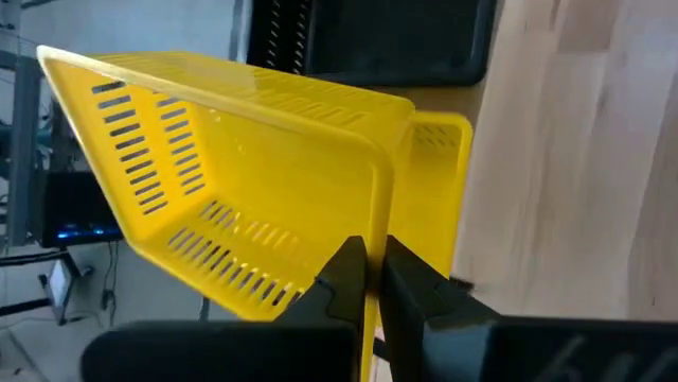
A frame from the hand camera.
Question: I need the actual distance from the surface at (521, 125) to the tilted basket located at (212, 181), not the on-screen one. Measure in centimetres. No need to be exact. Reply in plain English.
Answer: A straight line from the surface at (521, 125) to the tilted basket located at (212, 181) would be 29 cm long.

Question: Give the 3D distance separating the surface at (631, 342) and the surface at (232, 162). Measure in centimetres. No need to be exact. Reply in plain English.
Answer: distance from the surface at (631, 342) to the surface at (232, 162) is roughly 19 cm

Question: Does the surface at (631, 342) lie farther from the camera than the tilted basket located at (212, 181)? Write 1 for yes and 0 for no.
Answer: 0

